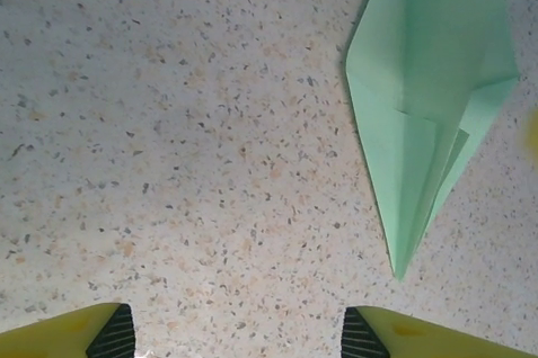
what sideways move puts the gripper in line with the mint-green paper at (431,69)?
right by 10.5cm
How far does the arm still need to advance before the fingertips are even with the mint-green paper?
17.3cm
